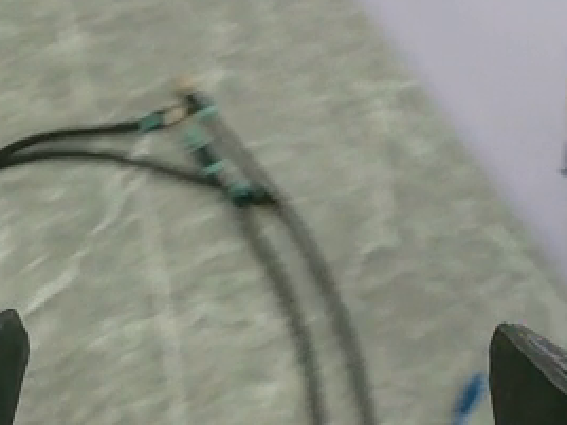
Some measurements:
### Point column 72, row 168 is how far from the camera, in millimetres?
542

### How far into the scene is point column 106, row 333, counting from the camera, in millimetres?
478

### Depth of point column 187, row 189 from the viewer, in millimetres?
584

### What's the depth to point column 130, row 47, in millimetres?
650

